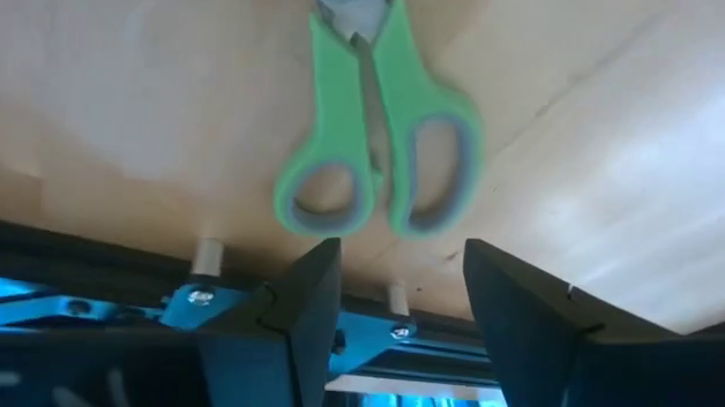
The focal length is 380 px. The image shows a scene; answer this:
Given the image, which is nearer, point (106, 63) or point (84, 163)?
point (106, 63)

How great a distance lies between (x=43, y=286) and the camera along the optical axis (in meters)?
0.143

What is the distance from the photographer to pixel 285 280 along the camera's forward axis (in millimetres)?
77

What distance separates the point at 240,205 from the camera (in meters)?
0.148

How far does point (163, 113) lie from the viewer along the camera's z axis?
0.379ft

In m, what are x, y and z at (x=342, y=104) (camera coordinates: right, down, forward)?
(-0.006, -0.031, 0.117)

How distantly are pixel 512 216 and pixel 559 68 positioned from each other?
0.073m

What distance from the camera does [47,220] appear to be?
14.5cm

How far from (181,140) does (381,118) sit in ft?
0.217

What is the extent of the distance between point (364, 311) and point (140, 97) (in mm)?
132

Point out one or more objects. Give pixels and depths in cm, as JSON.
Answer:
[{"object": "green-handled scissors", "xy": [339, 110], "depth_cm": 11.9}]

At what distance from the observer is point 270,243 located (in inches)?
6.60

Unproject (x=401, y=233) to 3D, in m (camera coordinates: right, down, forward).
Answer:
(0.017, 0.014, 0.170)

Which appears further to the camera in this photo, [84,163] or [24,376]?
[84,163]

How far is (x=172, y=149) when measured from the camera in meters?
0.126

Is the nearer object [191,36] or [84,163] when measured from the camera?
[191,36]

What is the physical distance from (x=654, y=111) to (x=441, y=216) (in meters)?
0.086

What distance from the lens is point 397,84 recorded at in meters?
0.114
